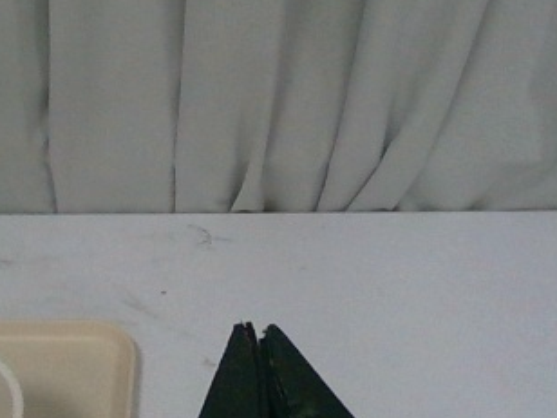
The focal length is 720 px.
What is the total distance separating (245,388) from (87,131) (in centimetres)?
47.8

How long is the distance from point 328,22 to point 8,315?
0.31 meters

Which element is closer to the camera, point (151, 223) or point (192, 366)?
point (192, 366)

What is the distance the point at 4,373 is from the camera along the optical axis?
317 millimetres

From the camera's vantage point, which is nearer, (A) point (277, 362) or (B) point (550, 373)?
(A) point (277, 362)

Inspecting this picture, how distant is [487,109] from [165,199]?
0.26 metres

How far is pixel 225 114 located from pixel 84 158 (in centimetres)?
11.7

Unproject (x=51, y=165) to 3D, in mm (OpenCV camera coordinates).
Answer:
(-181, -35, 555)

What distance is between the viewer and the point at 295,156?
58.3 cm

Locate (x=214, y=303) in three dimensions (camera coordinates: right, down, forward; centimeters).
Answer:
(-4.7, 6.7, 51.8)

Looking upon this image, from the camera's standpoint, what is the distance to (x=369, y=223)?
0.62 m

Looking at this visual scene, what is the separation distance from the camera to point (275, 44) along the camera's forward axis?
500 millimetres

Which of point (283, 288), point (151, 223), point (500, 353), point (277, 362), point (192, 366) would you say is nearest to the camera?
point (277, 362)

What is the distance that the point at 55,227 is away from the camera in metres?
0.58

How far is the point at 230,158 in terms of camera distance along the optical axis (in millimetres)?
571

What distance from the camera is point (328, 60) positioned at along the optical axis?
0.53 m

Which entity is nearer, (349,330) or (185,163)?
(349,330)

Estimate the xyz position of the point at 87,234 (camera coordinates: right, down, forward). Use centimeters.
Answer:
(-15.6, 2.1, 57.6)

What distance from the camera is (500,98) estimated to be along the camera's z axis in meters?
0.57

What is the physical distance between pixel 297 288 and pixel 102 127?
19.0 cm

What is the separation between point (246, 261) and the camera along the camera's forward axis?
562mm

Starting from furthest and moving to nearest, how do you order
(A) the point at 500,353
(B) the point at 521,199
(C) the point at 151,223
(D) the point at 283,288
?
(B) the point at 521,199, (C) the point at 151,223, (D) the point at 283,288, (A) the point at 500,353

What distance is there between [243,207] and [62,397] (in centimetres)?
24.1
